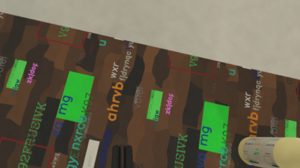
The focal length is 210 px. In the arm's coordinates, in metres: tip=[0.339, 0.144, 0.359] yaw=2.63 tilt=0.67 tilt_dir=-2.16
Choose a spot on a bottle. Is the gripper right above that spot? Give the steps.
Bottle: pixel (277, 153)
Going straight down, the gripper lands at: (113, 143)
Offset right in the picture ≈ 0.238 m
Offset up in the picture ≈ -0.011 m
Picture right, in the arm's axes = (cos(yaw), sin(yaw)) = (cos(2.63), sin(2.63)) = (-0.872, 0.490)
Picture up, in the arm's axes = (-sin(yaw), cos(yaw)) = (-0.490, -0.872)
Move = offset right * picture right + offset up * picture up = 0.238 * (-0.872, 0.490) + (-0.011) * (-0.490, -0.872) = (-0.202, 0.126) m
Goal = tip + move = (0.339, 0.144) + (-0.202, 0.126) = (0.137, 0.270) m
Length of the move = sqrt((-0.202)^2 + 0.126^2) = 0.238 m
Lined up (within 0.02 m)? 0.238 >= 0.02, so no
